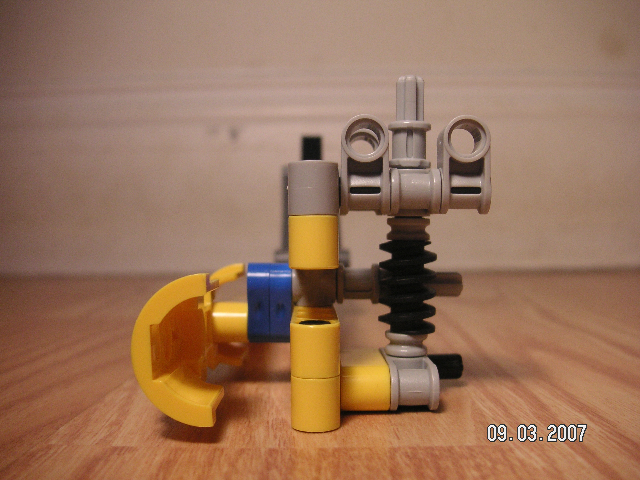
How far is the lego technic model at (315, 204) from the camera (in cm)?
13.1
